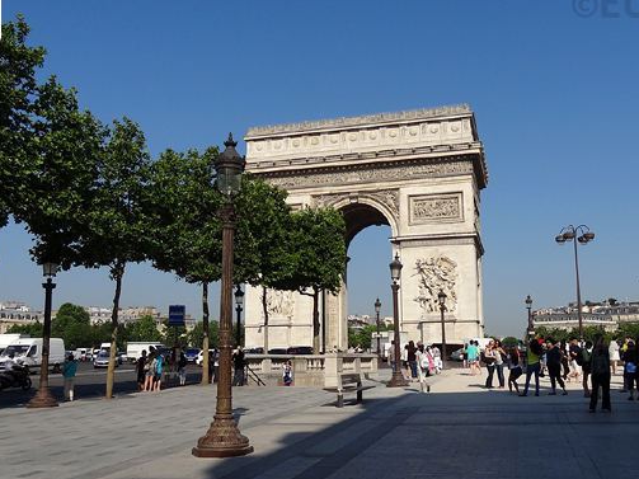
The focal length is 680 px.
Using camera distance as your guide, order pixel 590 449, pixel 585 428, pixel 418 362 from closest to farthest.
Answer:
pixel 590 449 → pixel 585 428 → pixel 418 362

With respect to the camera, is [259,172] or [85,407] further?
[259,172]

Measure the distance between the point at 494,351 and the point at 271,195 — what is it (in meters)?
16.1

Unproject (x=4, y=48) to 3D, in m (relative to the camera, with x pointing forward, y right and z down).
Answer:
(17.24, -7.78, -4.72)

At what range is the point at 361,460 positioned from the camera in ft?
29.5

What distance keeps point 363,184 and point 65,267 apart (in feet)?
91.5

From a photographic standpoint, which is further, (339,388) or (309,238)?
(309,238)

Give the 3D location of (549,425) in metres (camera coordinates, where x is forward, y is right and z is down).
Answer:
(12.05, 4.11, 3.32)

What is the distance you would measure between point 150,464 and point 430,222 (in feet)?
122

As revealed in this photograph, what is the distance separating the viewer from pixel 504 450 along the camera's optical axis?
931 cm

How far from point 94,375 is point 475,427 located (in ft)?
116

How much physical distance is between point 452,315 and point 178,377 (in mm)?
18482

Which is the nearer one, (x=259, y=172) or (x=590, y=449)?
(x=590, y=449)

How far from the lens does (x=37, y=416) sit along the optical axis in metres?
17.2

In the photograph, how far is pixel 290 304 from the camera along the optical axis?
48538 millimetres

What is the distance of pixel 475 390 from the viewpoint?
71.3 ft

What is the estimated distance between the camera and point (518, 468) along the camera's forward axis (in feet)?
26.2

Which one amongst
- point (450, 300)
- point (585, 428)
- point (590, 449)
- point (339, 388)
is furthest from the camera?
point (450, 300)

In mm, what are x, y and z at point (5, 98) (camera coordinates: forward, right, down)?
(16810, -7558, -3404)

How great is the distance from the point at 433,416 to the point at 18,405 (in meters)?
13.2

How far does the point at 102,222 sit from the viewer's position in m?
20.1

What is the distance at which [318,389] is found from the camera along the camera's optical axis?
956 inches

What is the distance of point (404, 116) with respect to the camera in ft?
155
